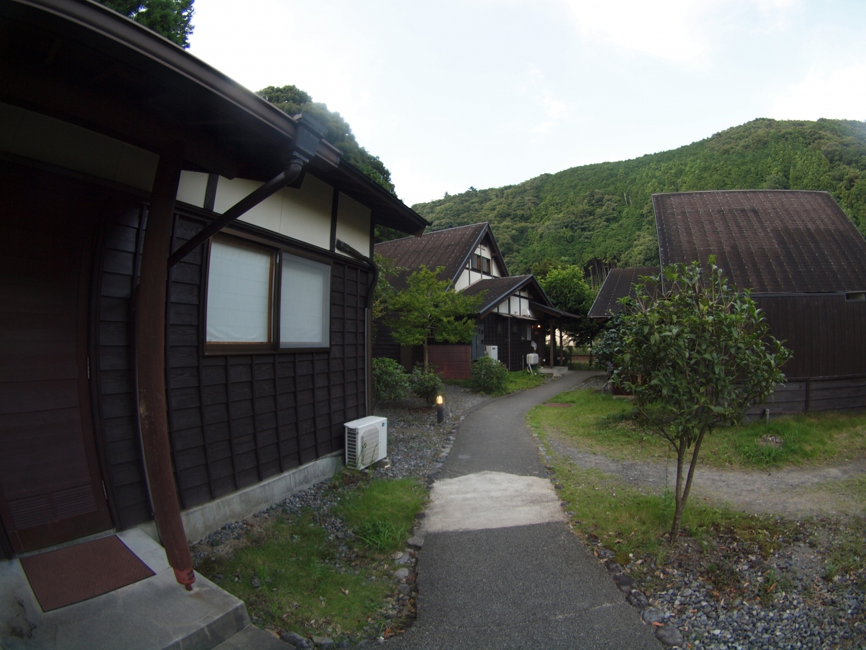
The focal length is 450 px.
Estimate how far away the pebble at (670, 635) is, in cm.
273.8
